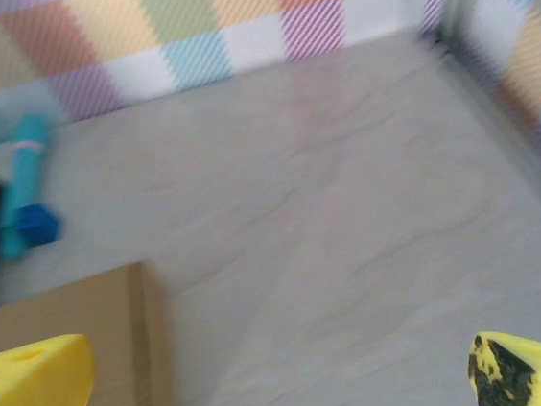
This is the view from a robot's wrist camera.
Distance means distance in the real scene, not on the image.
(1) How far apart, point to point, are point <494, 103> and point <305, 331>?
Solution: about 37.1 cm
(2) Tell me the distance from the camera to point <305, 331>.
Solution: about 33.9 cm
(3) What distance separates point <57, 385> from the camera?
Solution: about 7.9 cm
(4) Distance between point <270, 206> and point <367, 370> please
Solution: about 19.8 cm
